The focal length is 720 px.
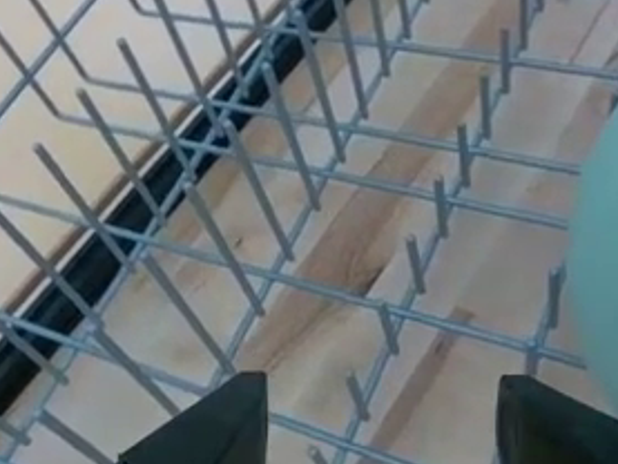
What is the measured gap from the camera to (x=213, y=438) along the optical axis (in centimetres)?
8.0

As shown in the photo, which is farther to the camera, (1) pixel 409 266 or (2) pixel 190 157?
(2) pixel 190 157

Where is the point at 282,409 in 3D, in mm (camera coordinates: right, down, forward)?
(-13, 89, 356)

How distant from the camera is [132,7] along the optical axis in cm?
58.1

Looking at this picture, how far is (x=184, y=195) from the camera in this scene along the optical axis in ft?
1.500

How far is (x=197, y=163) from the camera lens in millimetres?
459

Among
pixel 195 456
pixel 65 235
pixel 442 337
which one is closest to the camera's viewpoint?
pixel 195 456

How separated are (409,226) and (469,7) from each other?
0.184 meters

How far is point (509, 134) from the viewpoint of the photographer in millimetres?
426

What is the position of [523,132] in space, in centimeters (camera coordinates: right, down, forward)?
(12.5, -5.7, 42.4)

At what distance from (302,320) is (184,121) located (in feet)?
0.586

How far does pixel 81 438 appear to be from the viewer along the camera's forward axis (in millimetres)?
373

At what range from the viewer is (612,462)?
0.072 m

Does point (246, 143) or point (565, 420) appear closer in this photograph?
point (565, 420)

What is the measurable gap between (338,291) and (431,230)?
2.48 inches

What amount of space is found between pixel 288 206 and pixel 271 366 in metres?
0.106

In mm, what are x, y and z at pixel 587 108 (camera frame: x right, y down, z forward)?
(162, -71, 423)

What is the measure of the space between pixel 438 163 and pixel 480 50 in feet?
0.315

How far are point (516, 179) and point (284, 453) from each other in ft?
0.647

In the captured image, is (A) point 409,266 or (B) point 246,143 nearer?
(A) point 409,266

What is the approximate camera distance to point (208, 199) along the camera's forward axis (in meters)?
0.453

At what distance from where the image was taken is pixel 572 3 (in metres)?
0.476

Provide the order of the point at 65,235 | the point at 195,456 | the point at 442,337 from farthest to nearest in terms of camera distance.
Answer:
the point at 65,235, the point at 442,337, the point at 195,456
